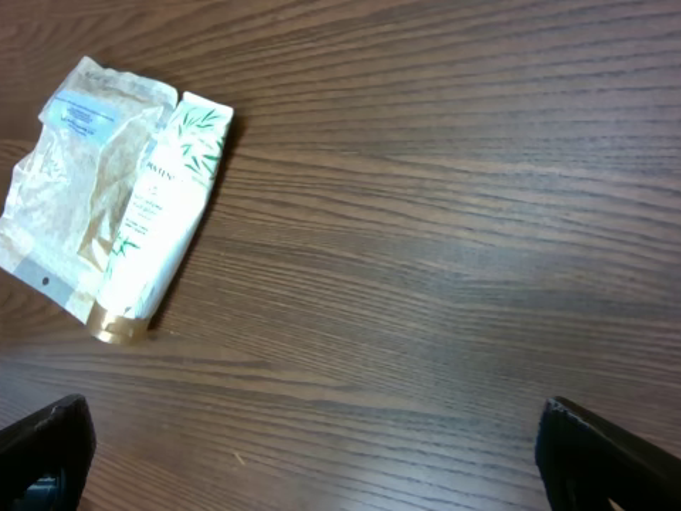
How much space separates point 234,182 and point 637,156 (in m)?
0.273

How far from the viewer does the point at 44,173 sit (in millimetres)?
403

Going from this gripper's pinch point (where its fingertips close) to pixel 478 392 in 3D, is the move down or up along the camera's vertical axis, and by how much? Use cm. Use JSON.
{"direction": "down", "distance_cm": 5.3}

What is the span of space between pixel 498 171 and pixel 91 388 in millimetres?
411

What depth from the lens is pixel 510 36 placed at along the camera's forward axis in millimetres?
292

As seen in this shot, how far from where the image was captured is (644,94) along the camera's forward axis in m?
0.267

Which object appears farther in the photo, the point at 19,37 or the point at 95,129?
the point at 19,37

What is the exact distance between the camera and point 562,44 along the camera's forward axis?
0.282 m

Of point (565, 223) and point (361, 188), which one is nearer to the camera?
point (565, 223)

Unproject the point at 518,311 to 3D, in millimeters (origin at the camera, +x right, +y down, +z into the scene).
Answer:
(110, 35, 292)

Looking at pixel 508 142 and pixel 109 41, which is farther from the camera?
pixel 109 41

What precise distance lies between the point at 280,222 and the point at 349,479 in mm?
196

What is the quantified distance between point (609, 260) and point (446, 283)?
93 mm

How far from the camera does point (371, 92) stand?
326mm

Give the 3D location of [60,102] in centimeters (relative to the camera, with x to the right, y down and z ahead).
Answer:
(-25.1, -13.7, 39.4)

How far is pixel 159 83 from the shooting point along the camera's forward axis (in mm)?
382

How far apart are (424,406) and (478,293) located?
0.279 feet

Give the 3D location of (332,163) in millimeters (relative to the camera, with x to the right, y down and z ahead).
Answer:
(-6, -67, 337)

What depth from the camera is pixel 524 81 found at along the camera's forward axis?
290 mm

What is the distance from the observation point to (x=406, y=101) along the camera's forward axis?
31.7 centimetres

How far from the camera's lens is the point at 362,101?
328 millimetres

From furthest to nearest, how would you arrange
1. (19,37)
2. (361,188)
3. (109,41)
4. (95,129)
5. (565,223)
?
(19,37), (109,41), (95,129), (361,188), (565,223)

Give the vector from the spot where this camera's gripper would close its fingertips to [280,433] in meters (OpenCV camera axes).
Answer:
(-0.041, 0.104, 0.261)

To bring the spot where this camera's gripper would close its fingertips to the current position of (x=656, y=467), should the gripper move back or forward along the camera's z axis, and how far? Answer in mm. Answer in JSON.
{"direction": "back", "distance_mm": 27}

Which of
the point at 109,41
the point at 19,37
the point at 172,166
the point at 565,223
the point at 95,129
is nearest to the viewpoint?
the point at 565,223

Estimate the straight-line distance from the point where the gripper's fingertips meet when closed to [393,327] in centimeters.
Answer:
23.1

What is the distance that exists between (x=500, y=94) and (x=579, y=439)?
0.844 ft
